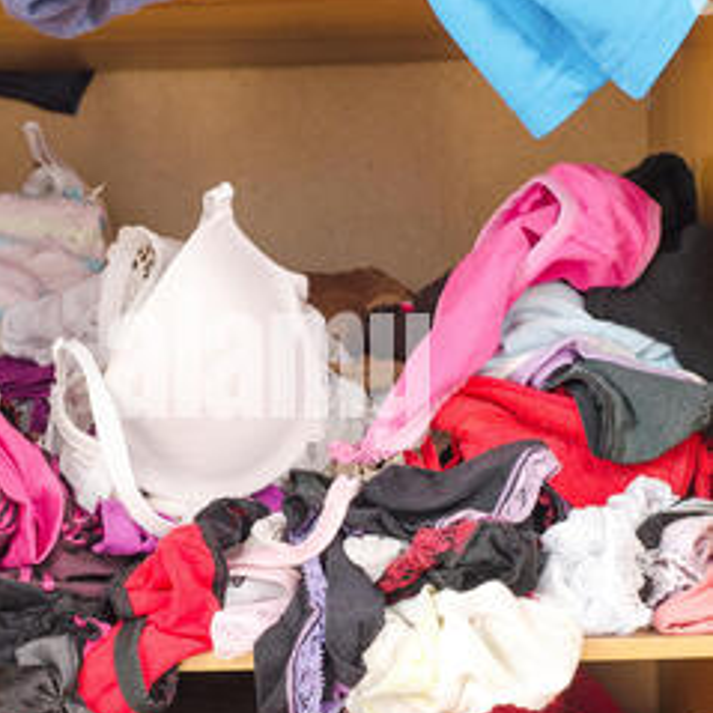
the bra cup maximum length (cm)	19.3
breadth of the bra cup (cm)	13.3
measured depth of the red garment at (153, 630) (cm)	111.2
